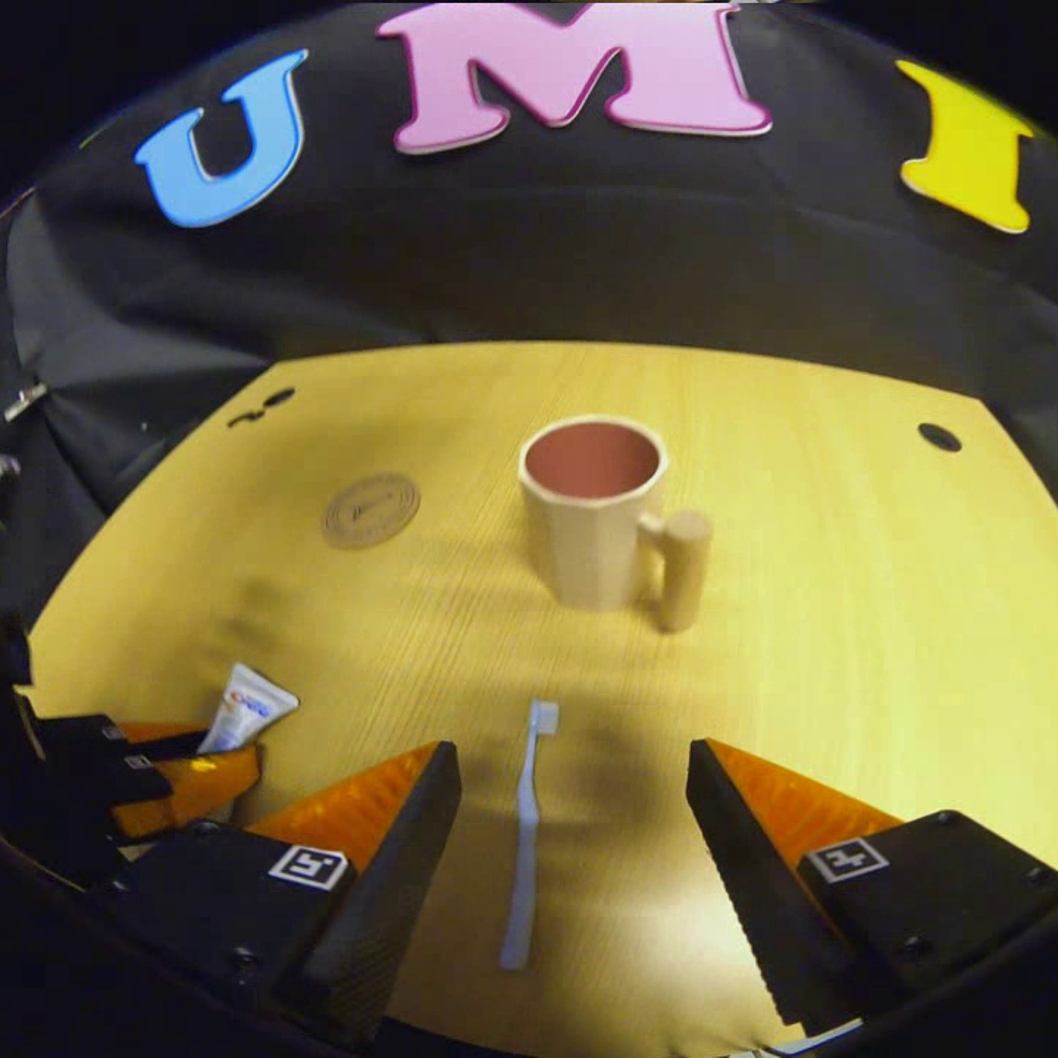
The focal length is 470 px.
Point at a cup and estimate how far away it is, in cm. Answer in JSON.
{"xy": [592, 460], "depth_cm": 27.3}
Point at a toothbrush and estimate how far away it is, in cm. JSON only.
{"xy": [520, 898], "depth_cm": 16.3}
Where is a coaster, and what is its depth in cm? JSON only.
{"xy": [376, 504], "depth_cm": 37.8}
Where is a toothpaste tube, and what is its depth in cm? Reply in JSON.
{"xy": [259, 703], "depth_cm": 24.1}
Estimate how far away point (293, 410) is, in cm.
55.0
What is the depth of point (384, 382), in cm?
56.2
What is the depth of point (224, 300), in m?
0.468
